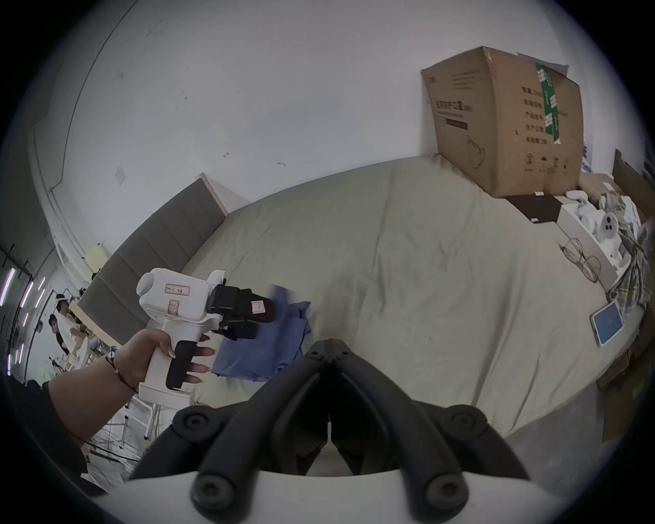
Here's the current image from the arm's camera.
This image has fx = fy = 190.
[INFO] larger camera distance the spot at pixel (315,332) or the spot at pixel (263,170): spot at pixel (263,170)
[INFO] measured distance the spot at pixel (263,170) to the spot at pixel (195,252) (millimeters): 672
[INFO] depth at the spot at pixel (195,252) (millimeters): 1015
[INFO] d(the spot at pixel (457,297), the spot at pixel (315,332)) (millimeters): 283
